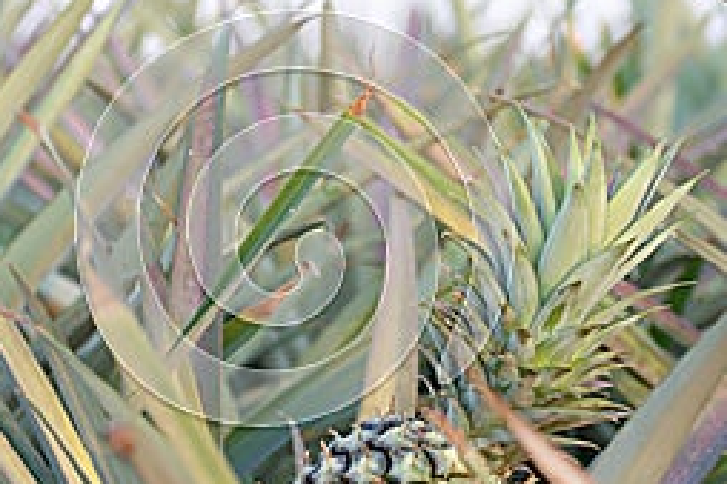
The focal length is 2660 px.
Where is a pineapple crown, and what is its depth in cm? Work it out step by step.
Location: (550, 282)
Edges: (482, 433), (593, 121)
Apparent span = √((593 - 482)² + (433 - 121)²) = 331 px
True span ≈ 15.8 cm
Depth = focal length · true span / apparent span = 2660 · 15.8 / 331 = 127.0 cm
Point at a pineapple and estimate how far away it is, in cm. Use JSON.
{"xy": [502, 342], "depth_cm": 126.9}
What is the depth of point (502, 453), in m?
1.286
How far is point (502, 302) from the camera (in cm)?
126.9
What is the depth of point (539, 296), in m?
1.265
